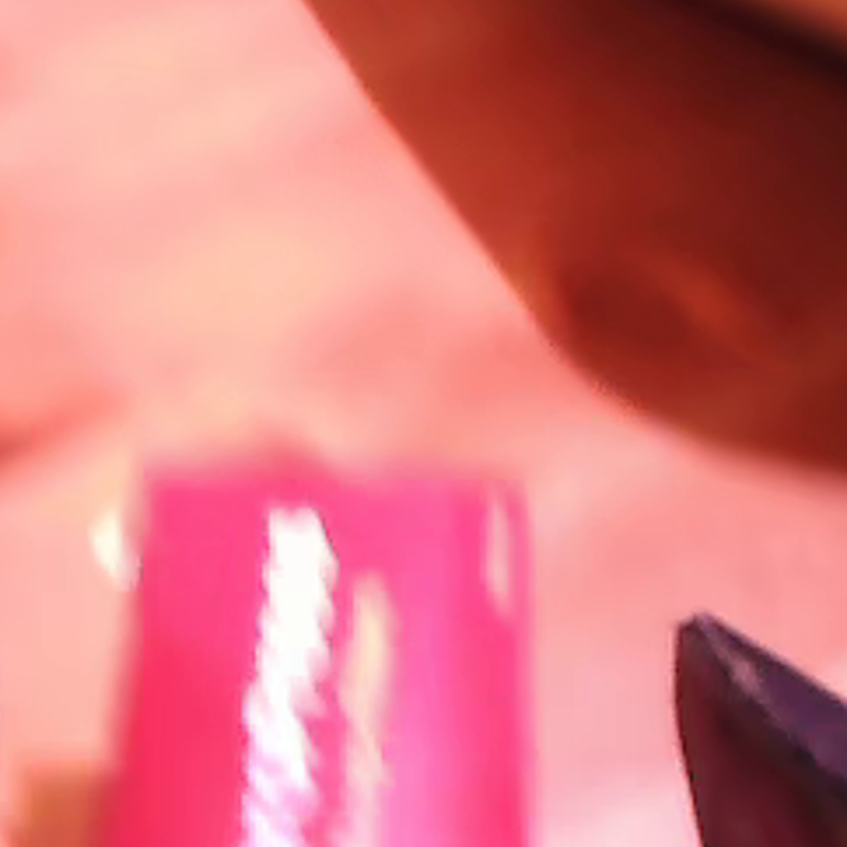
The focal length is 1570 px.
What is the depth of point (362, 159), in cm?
28.5
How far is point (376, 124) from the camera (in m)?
0.29
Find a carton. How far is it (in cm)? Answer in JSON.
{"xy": [306, 817], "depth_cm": 13.7}
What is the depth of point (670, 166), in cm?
28.2
